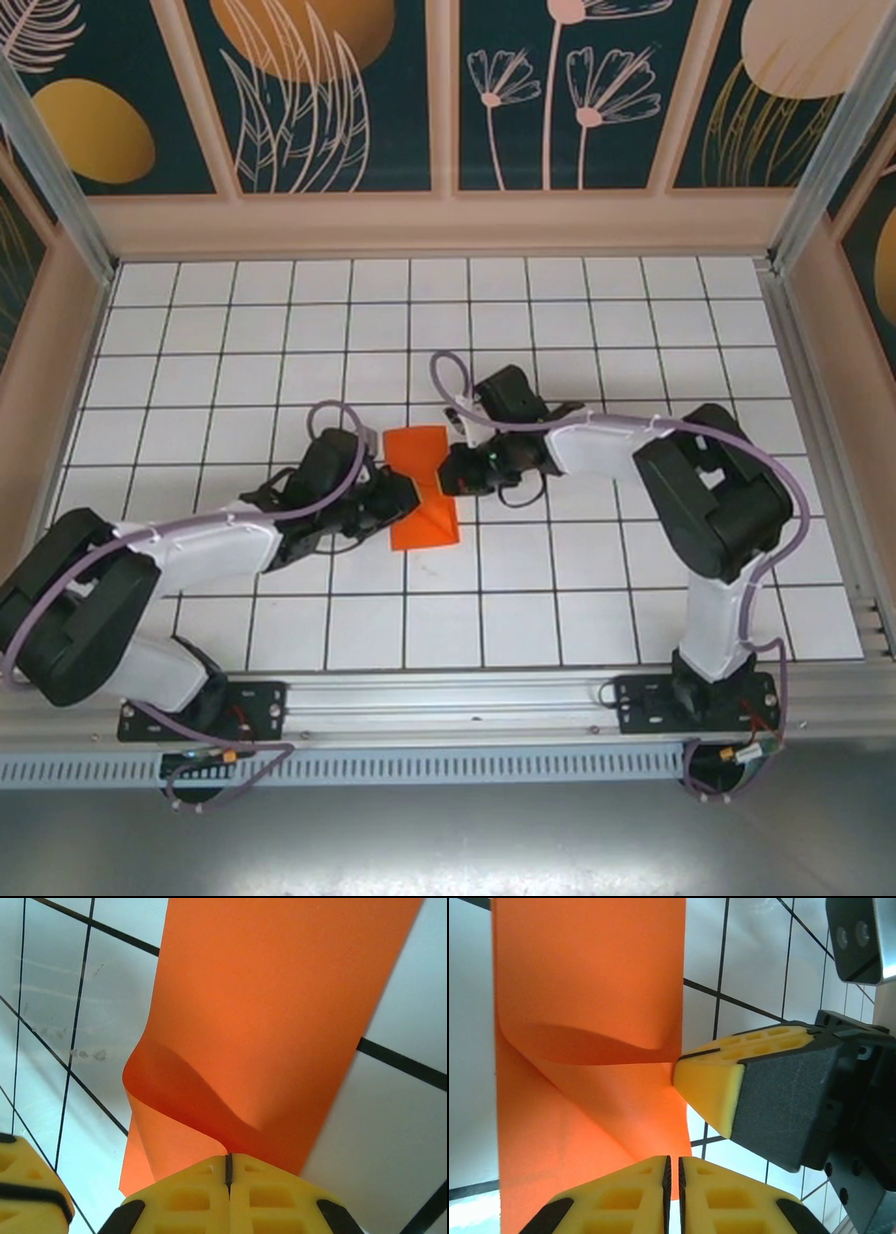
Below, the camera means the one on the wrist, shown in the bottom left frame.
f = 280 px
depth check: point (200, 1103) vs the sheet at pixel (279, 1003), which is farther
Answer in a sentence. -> Of point (200, 1103) and the sheet at pixel (279, 1003), the camera is farther from point (200, 1103).
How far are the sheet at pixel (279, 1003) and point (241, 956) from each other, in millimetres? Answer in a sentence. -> The Euclidean distance from the sheet at pixel (279, 1003) to point (241, 956) measures 24 mm.
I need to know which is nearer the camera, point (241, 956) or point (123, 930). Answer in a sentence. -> Of point (123, 930) and point (241, 956), the one nearer the lens is point (241, 956).
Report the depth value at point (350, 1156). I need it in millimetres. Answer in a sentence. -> From the lens, point (350, 1156) is about 86 mm away.
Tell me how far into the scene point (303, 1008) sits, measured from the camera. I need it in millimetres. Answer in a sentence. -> Measured from the camera, point (303, 1008) is 90 mm away.
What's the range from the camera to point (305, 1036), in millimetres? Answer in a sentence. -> Seen from the camera, point (305, 1036) lies at a depth of 90 mm.
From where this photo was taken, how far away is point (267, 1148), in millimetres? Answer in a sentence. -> The depth of point (267, 1148) is 103 mm.
